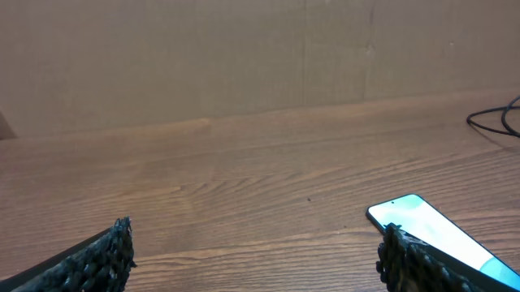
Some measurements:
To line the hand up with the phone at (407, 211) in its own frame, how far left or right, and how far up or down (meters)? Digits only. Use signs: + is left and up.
[-0.173, -0.132]
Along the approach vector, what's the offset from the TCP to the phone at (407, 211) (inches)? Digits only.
6.8
